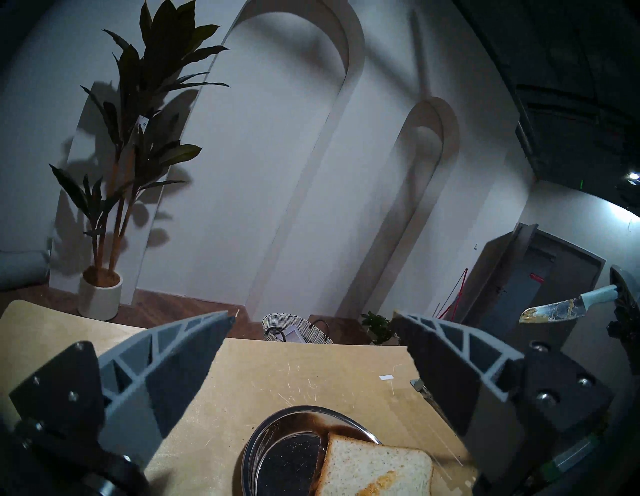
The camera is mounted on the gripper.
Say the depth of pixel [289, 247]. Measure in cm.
Approx. 167.2 cm.
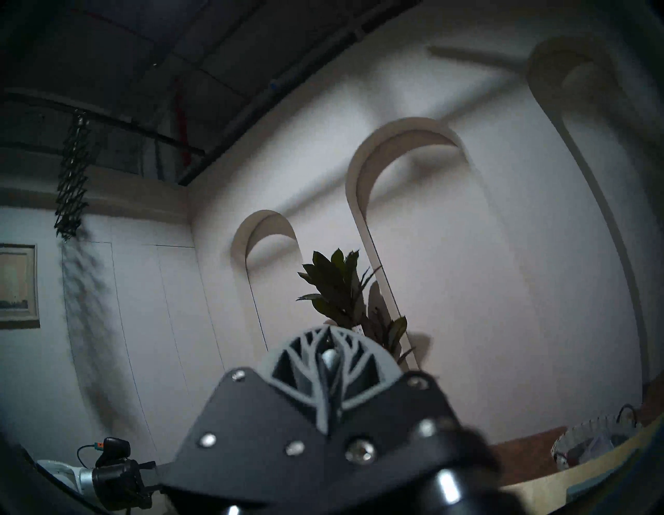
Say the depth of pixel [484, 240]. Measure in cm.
Approx. 146.7 cm.
